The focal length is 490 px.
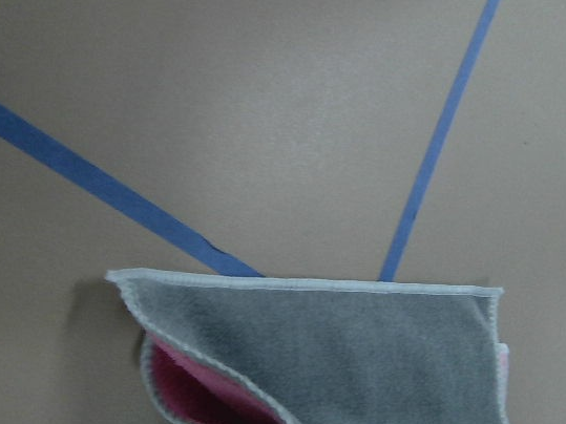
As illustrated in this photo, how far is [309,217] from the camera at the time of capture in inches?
9.27

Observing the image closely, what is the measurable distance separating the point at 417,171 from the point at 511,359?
127 mm

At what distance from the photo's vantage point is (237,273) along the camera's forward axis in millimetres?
214

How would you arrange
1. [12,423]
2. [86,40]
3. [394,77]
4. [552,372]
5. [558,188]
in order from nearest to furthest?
[12,423]
[86,40]
[394,77]
[552,372]
[558,188]

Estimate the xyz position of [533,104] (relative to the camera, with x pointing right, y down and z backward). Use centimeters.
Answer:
(16.9, -7.3, -33.4)

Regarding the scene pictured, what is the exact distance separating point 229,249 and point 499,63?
0.226 m

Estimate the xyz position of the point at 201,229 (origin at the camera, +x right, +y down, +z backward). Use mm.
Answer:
(-35, 7, -208)

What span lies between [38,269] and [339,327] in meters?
0.131

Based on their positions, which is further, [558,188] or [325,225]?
[558,188]

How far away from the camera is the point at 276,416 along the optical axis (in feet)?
0.572

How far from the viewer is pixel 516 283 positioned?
0.301m

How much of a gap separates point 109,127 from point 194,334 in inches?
3.51

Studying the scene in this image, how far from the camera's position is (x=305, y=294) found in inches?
8.86

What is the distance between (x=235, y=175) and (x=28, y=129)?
0.276 feet

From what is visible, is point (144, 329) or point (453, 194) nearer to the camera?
point (144, 329)

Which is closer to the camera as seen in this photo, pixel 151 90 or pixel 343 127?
pixel 151 90

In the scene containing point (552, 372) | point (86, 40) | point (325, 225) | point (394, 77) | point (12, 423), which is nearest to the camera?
point (12, 423)

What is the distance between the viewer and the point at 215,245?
0.689 ft

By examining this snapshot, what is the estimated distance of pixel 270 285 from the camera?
217mm

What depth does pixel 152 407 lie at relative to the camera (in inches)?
7.44

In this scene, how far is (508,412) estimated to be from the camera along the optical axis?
28.3 cm

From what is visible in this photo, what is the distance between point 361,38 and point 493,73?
0.105m

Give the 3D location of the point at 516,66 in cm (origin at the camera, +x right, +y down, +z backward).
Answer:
(15.5, -9.6, -32.9)
